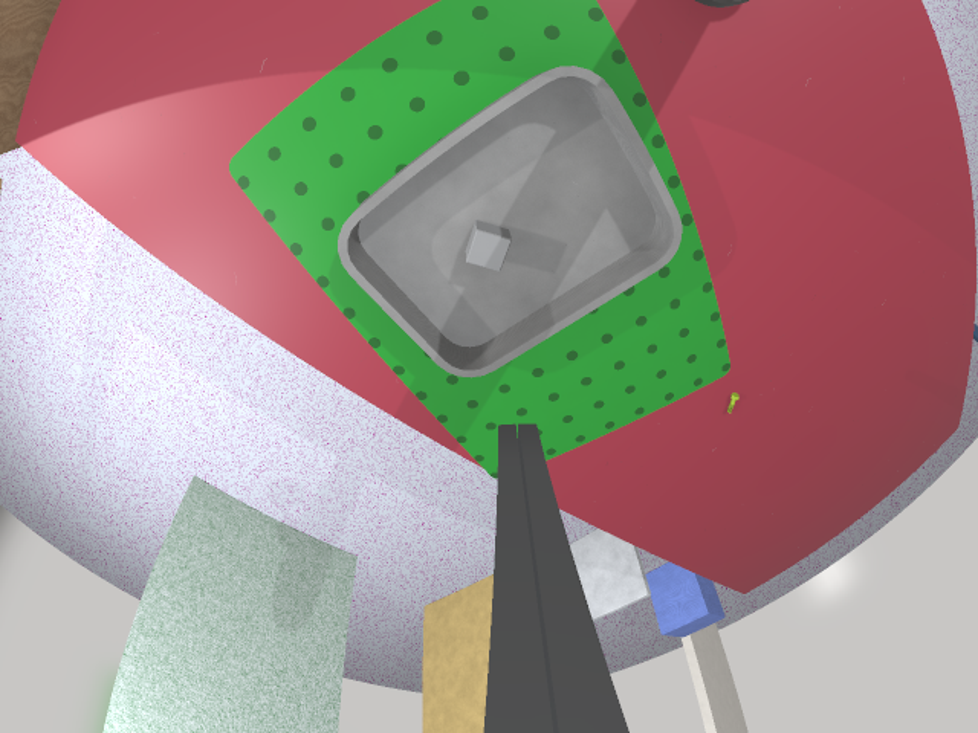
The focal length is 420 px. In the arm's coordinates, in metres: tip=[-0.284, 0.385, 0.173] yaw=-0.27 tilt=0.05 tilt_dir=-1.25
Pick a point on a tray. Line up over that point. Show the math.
Tray: pixel (531, 188)
Going straight down, the gripper lands at: (486, 237)
Gap right in the image ≈ 0.036 m
Gap up in the image ≈ 0.031 m
Image right, in the arm's axes = (cos(yaw), sin(yaw)) = (cos(-0.27), sin(-0.27)) = (0.964, -0.267)
Image up, in the arm's axes = (-sin(yaw), cos(yaw)) = (0.267, 0.964)
Move = gap right × image right + gap up × image up = 0.036 × (0.964, -0.267) + 0.031 × (0.267, 0.964) = (0.043, 0.020) m
New position = tip + move = (-0.284, 0.385) + (0.043, 0.020) = (-0.241, 0.405) m
Distance to move = √(0.043² + 0.020²) = 0.047 m
Lined up already (within 0.02 m)? 0.047 ≥ 0.02, so no
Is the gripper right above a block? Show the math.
Block: pixel (488, 245)
Going straight down, the gripper lands at: (486, 237)
Gap right in the image ≈ 0.002 m
Gap up in the image ≈ -0.006 m
Image right, in the arm's axes = (cos(yaw), sin(yaw)) = (cos(-0.27), sin(-0.27)) = (0.964, -0.267)
Image up, in the arm's axes = (-sin(yaw), cos(yaw)) = (0.267, 0.964)
Move = gap right × image right + gap up × image up = 0.002 × (0.964, -0.267) + (-0.006) × (0.267, 0.964) = (0.000, -0.006) m
New position = tip + move = (-0.284, 0.385) + (0.000, -0.006) = (-0.284, 0.379) m
Distance to move = √(0.000² + (-0.006)²) = 0.006 m
Lined up (within 0.02 m)? 0.006 < 0.02, so yes
